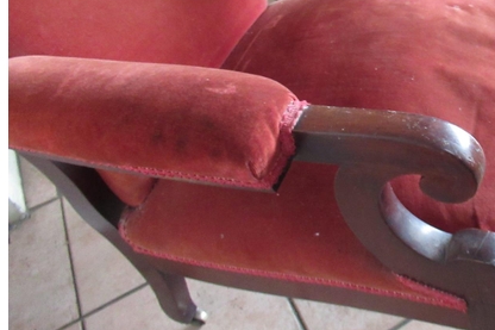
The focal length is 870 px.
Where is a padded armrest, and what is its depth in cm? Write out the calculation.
Location: (154, 119)
Edges: (11, 100), (292, 138)
Apparent size = √((292 - 11)² + (138 - 100)²) = 284 px
Real size ≈ 30.1 cm
Distance = focal length × real size / apparent size = 870 × 30.1 / 284 = 92.2 cm
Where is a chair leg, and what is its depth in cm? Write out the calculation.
Location: (106, 226)
Edges: (23, 153), (201, 324)
Apparent size = √((201 - 23)² + (324 - 153)²) = 247 px
Real size ≈ 33.4 cm
Distance = focal length × real size / apparent size = 870 × 33.4 / 247 = 117.6 cm
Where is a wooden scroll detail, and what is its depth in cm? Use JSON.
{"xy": [396, 225], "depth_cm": 96.2}
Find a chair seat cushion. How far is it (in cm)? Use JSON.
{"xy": [400, 70], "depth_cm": 115.6}
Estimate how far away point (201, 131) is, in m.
0.887
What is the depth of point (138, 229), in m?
1.158
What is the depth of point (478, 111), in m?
1.101
